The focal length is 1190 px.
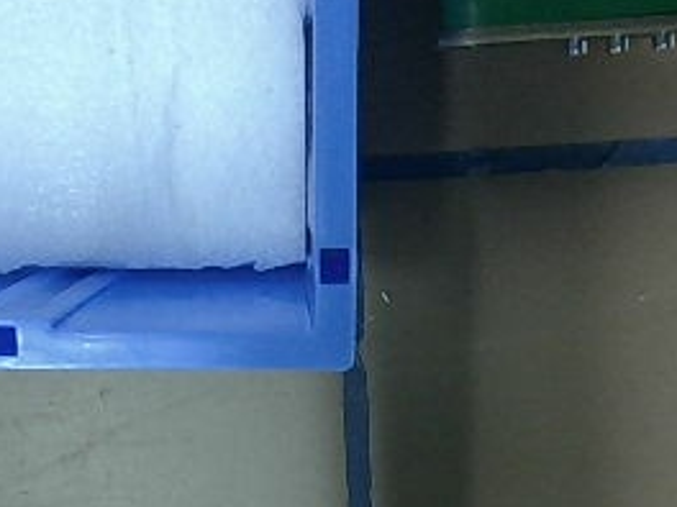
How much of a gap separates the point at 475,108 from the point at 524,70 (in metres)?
0.02

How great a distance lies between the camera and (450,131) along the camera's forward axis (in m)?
0.47

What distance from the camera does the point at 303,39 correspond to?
0.43 metres

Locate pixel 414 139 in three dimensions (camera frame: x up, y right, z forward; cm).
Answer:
(4.4, 2.9, 47.3)

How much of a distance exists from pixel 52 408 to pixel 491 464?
0.593 feet

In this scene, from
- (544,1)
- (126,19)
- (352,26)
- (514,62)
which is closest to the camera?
(352,26)

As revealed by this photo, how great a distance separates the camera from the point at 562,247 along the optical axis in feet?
1.57

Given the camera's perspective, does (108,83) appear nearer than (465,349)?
Yes

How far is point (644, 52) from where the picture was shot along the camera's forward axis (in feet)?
1.56

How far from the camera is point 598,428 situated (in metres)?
0.48

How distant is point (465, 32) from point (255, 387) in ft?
0.54

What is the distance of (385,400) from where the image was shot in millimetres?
481

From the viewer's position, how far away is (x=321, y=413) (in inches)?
18.91

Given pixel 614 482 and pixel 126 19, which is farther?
pixel 614 482

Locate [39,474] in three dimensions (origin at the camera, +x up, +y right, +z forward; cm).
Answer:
(-9.1, -12.3, 47.8)

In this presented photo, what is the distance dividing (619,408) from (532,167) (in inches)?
4.09

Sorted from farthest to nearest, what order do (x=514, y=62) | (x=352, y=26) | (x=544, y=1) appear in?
(x=514, y=62)
(x=544, y=1)
(x=352, y=26)

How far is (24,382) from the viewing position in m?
0.47

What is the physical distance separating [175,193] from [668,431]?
0.725ft

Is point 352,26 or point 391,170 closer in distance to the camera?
point 352,26

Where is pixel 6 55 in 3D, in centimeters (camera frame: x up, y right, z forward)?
(7.1, -11.9, 43.0)

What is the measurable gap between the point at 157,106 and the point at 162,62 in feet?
0.05

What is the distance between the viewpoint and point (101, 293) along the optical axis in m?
0.40
